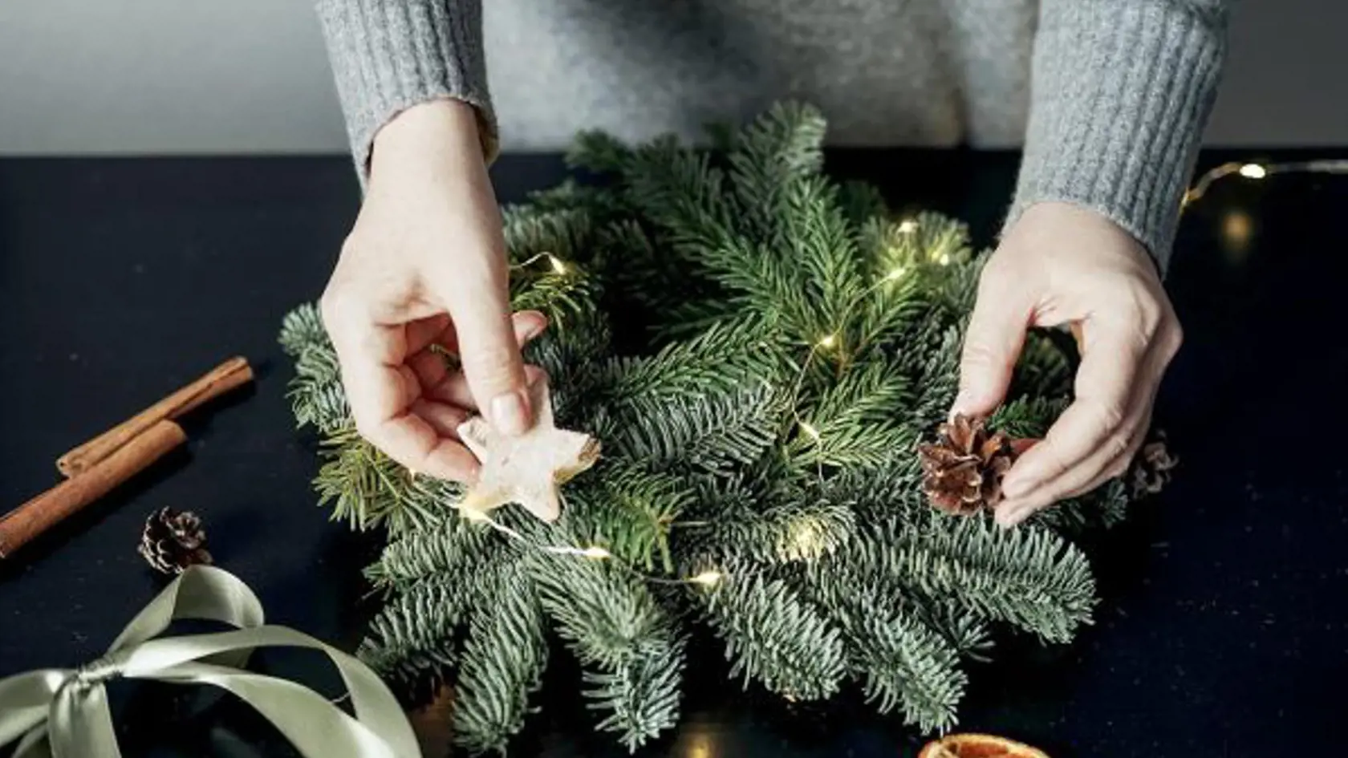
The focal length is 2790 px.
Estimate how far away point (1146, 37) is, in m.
1.20
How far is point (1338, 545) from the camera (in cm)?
120.2
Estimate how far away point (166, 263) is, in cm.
138.0
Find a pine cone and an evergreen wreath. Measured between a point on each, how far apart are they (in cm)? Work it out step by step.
Pine cone: at (965, 467), depth ≈ 111.1 cm
Evergreen wreath: at (719, 455), depth ≈ 115.6 cm
Difference in the image plane ≈ 9.8 cm
Depth difference = 115.6 - 111.1 = 4.5 cm
Total distance = √(difference in the image plane² + depth difference²) = √(9.8² + 4.5²) = 10.8 cm
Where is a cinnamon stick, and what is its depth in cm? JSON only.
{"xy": [156, 415], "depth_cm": 126.6}
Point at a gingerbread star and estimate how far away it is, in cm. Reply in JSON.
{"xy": [526, 460], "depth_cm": 110.9}
